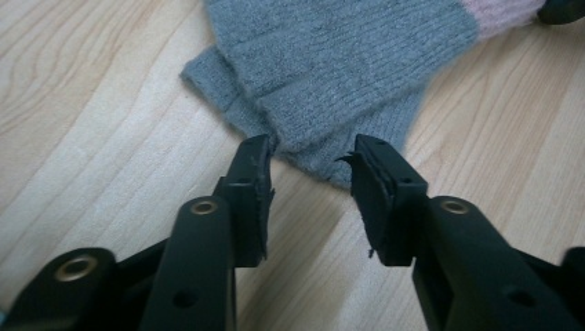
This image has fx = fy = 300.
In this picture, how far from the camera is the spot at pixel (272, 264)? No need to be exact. The depth is 11 cm.
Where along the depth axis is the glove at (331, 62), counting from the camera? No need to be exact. It's about 12 cm away.
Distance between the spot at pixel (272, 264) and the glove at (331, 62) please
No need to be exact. Roughly 8 cm.
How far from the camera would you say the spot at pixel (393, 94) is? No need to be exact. It's 12 cm away.
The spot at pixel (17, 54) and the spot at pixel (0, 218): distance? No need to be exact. Estimated: 7 cm.
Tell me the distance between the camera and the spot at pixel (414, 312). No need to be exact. 11 cm from the camera.
